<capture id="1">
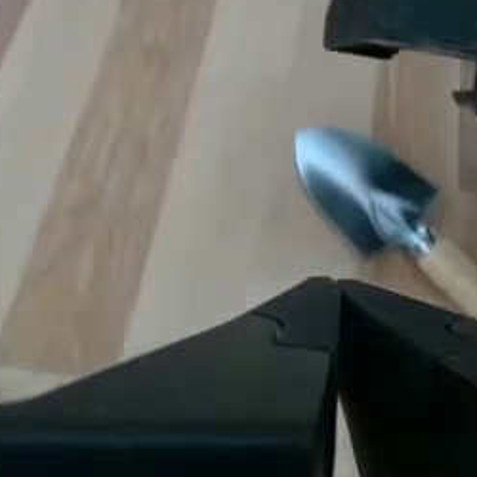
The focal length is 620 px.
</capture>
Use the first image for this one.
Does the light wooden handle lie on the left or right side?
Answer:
right
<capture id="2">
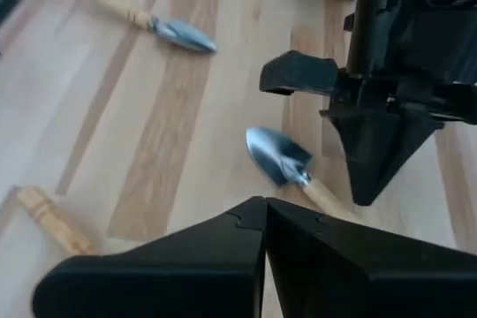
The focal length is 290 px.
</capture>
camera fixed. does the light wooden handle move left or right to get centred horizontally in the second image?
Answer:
left
